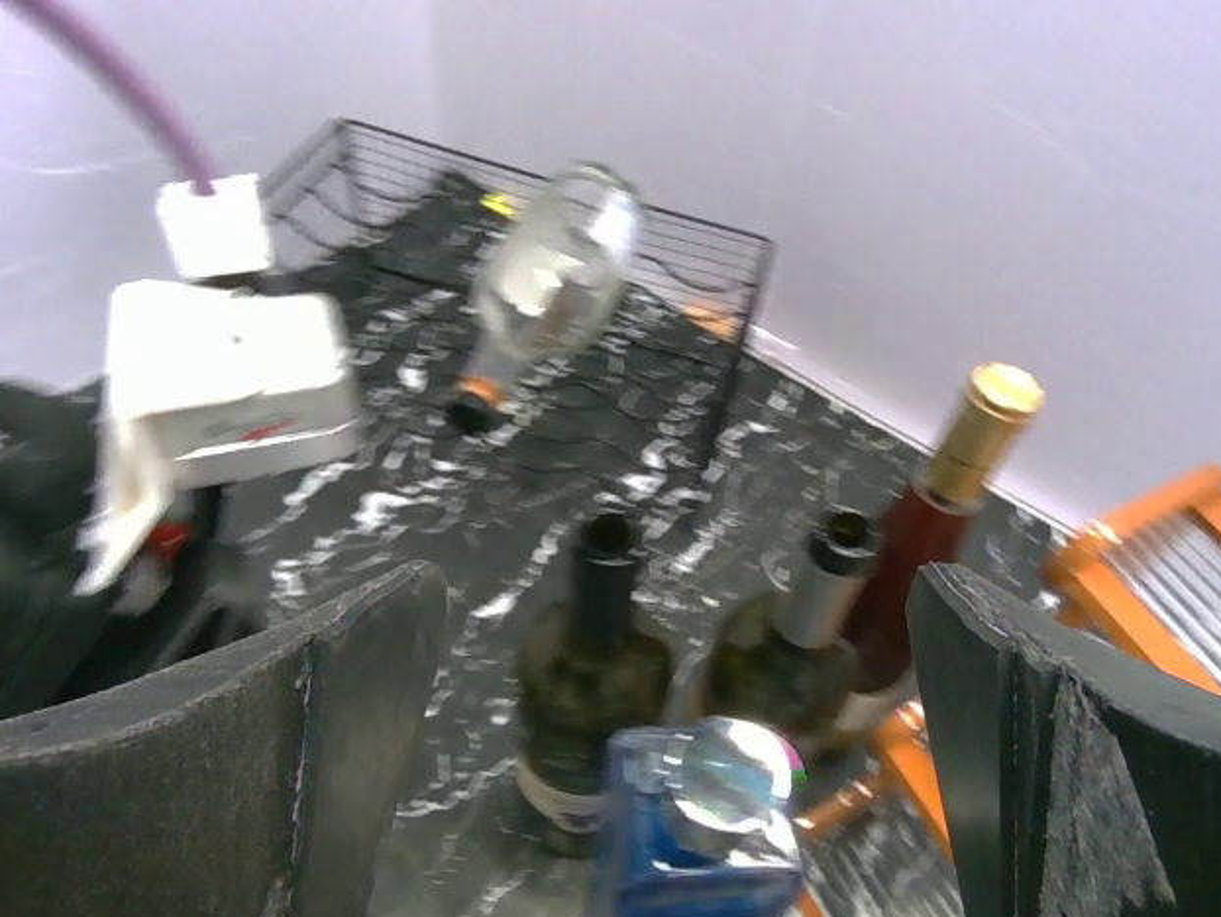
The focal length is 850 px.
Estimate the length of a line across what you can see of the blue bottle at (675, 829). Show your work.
Physical size ≈ 6.3 cm
Edges: (599, 829), (794, 829)
Apparent size = 794 - 599 = 195 px
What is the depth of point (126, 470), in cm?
19.4
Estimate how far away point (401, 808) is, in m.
0.51
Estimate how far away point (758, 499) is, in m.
0.71
